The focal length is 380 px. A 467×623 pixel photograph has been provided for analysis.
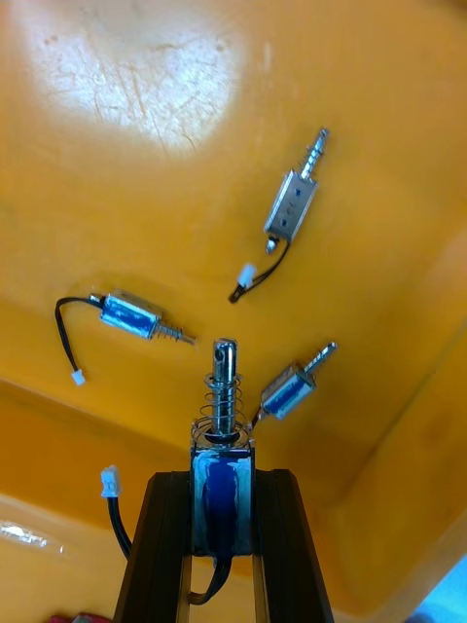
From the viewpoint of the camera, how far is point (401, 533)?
19.8 cm

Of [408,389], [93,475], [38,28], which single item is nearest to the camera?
[38,28]

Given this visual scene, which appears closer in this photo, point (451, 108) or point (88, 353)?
point (451, 108)

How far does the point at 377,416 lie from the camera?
9.12 inches

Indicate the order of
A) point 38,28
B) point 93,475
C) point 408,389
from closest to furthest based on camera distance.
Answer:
point 38,28, point 93,475, point 408,389

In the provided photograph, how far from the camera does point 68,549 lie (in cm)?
18.4

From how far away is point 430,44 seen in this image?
16.8 centimetres

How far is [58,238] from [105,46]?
0.09 metres

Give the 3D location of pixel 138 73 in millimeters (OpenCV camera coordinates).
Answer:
(-39, -105, 174)

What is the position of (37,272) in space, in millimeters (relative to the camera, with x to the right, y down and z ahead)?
(-101, -16, 206)

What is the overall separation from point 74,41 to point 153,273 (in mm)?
112

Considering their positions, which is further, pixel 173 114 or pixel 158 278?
pixel 158 278

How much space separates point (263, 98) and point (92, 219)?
0.335 ft

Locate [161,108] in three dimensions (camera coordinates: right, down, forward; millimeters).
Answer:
(-30, -91, 178)

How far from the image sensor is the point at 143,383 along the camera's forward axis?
0.23 meters

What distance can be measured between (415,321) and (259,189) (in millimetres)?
113

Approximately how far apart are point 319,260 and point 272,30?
0.11 m

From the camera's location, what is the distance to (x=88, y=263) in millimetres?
204

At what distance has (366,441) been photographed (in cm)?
23.8

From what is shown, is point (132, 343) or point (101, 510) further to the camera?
point (132, 343)

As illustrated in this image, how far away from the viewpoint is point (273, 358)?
221mm

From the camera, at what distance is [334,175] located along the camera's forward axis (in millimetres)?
187

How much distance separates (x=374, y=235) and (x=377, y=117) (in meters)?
0.06
